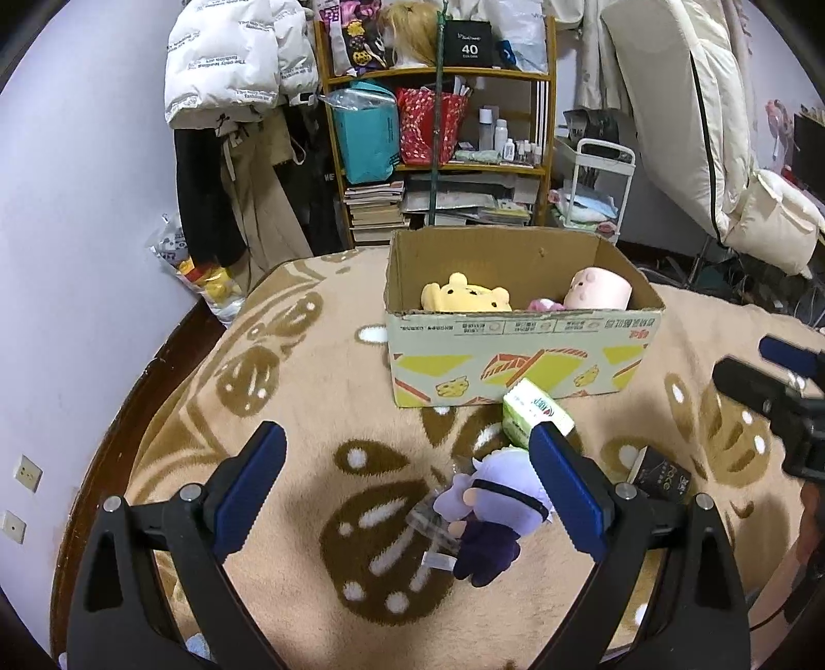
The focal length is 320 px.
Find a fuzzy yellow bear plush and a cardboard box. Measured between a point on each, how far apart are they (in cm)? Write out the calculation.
Fuzzy yellow bear plush: at (457, 296), depth ≈ 31.7 cm
Cardboard box: at (445, 359), depth ≈ 23.9 cm
Offset across the image ≈ 6.1 cm
Depth offset = 31.7 - 23.9 = 7.8 cm
Straight-line distance = √(offset across the image² + depth offset²) = √(6.1² + 7.8²) = 9.9 cm
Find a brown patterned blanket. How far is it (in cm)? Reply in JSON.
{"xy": [328, 573], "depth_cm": 18.6}
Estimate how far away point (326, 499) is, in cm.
23.0
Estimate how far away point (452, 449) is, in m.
0.26
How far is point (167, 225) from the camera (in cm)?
78.1
